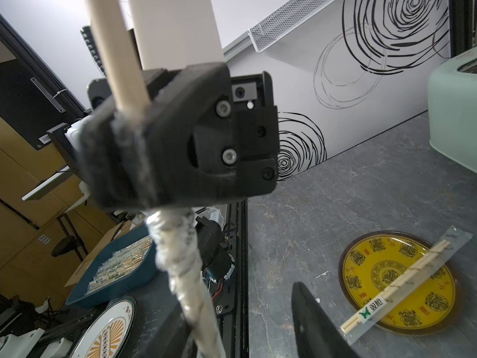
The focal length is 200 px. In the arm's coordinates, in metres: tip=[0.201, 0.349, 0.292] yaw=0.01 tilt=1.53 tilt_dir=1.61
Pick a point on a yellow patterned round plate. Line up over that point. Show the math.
Yellow patterned round plate: pixel (379, 255)
Going straight down, the gripper lands: below the image
Gap right in the image ≈ 0.114 m
Gap up in the image ≈ 0.184 m
Image right, in the arm's axes = (cos(yaw), sin(yaw)) = (cos(0.01), sin(0.01)) = (1.000, 0.010)
Image up, in the arm's axes = (-sin(yaw), cos(yaw)) = (-0.010, 1.000)
Move = gap right · image right + gap up · image up = 0.114 · (1.000, 0.010) + 0.184 · (-0.010, 1.000) = (0.112, 0.185) m
New position = tip + move = (0.201, 0.349) + (0.112, 0.185) = (0.313, 0.534) m
Distance to move = √(0.112² + 0.185²) = 0.216 m
Already lined up (within 0.02 m)? 0.216 ≥ 0.02, so no
